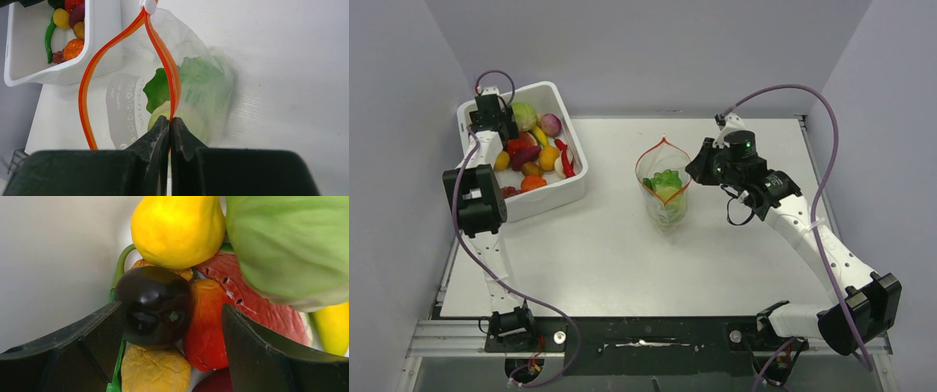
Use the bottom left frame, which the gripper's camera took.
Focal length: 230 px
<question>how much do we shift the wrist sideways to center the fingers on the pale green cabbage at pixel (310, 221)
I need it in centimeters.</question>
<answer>6.1 centimeters to the right</answer>
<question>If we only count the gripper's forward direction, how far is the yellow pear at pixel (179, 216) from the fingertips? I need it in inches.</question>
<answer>1.8 inches</answer>
